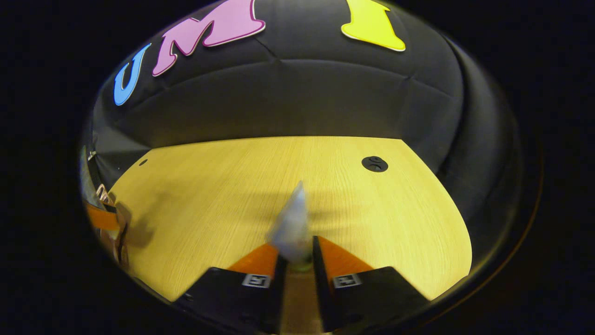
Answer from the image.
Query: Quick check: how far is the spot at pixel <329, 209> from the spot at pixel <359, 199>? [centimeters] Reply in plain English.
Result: The spot at pixel <359, 199> lies at a distance from the spot at pixel <329, 209> of about 5.0 cm.
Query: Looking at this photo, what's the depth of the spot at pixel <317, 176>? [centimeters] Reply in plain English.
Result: In this image, the depth of the spot at pixel <317, 176> is roughly 25.6 cm.
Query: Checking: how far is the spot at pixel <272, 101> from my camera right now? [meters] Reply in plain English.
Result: The camera sees the spot at pixel <272, 101> at a depth of 0.297 m.
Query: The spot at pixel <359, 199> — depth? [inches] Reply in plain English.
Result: The distance from the camera to the spot at pixel <359, 199> is 8.1 in.
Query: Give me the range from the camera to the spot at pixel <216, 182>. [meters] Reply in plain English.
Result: Measured from the camera, the spot at pixel <216, 182> is 0.252 m away.
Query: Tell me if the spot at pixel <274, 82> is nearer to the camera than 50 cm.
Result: Yes
